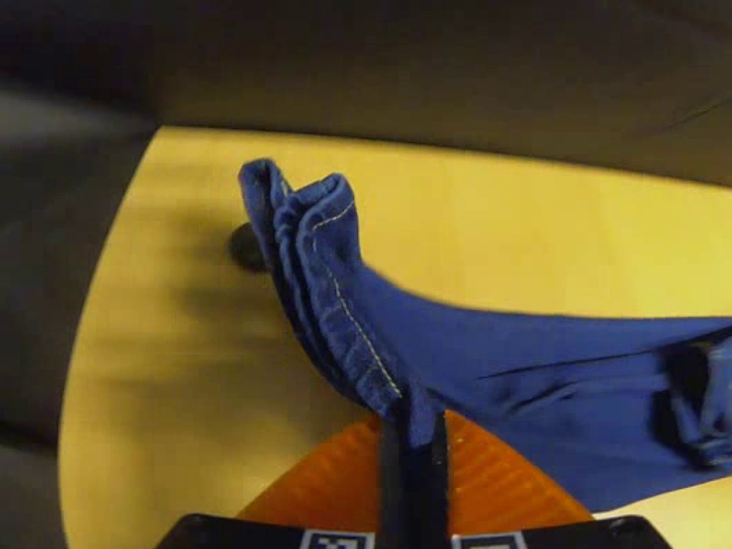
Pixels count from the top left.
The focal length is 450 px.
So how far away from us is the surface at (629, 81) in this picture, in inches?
approximately 10.5 inches

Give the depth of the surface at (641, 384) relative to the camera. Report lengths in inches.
approximately 12.1 inches

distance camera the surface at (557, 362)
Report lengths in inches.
approximately 12.8 inches

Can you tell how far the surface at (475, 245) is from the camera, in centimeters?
approximately 40.0 centimeters

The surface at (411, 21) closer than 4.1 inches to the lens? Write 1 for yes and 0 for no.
0

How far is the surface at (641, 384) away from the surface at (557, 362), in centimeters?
approximately 7.9 centimeters

